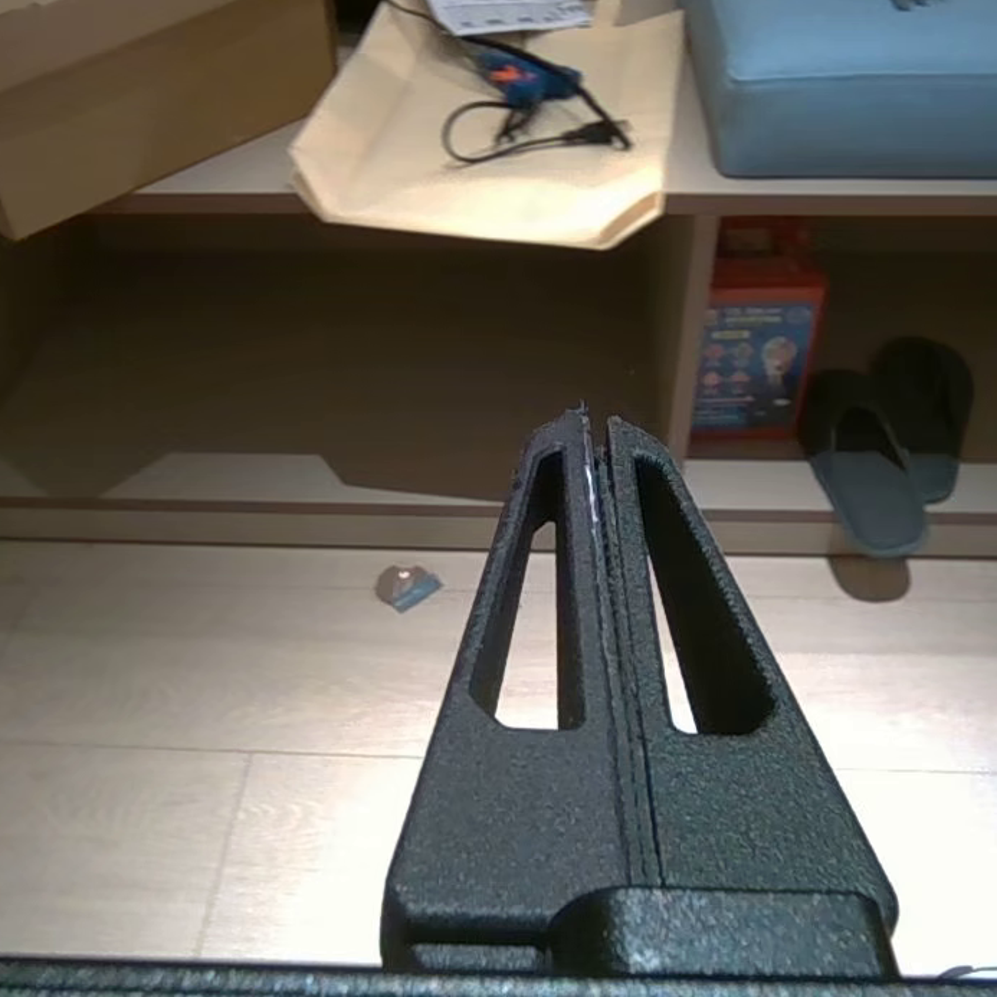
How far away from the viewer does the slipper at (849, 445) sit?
roughly 100.9 centimeters
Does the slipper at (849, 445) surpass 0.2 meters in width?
no
